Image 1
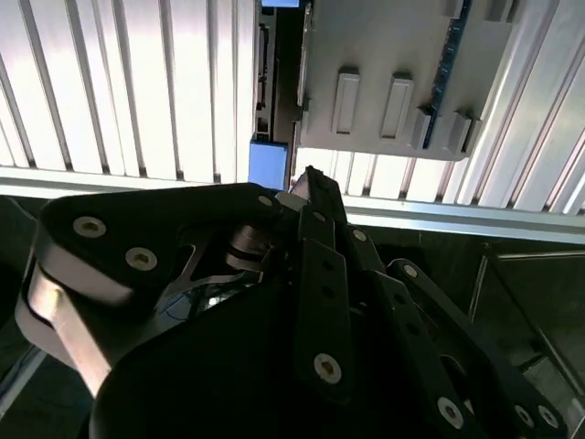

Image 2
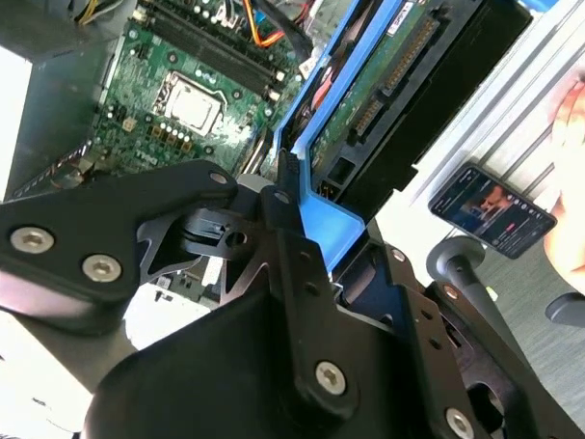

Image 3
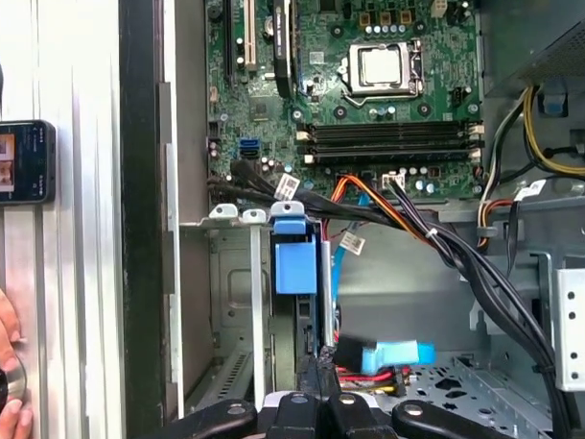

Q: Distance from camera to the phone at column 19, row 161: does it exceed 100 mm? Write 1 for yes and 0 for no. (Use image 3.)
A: 1
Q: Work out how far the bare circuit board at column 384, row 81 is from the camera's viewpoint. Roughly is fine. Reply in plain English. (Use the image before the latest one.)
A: Around 114 mm.
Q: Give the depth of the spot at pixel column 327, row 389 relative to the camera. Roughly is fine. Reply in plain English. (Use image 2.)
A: Somewhere near 63 mm.
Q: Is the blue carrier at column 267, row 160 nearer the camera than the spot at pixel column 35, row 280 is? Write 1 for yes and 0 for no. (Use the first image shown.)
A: 0
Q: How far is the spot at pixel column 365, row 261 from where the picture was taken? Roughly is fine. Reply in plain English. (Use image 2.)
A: Close to 130 mm.
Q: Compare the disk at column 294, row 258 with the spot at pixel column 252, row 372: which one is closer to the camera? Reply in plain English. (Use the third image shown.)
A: I'd say the disk at column 294, row 258.
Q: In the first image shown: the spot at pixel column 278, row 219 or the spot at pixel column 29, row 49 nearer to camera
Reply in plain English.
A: Closer: the spot at pixel column 278, row 219
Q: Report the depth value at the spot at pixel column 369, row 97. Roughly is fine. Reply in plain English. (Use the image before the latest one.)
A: It's about 117 mm away.
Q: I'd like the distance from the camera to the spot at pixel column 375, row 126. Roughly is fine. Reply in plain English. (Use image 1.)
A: 337 mm or so.
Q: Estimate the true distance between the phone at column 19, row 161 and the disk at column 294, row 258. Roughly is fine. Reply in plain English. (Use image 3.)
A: Best guess: 312 mm.
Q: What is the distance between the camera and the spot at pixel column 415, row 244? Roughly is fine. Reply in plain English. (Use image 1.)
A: 1406 mm from the camera.
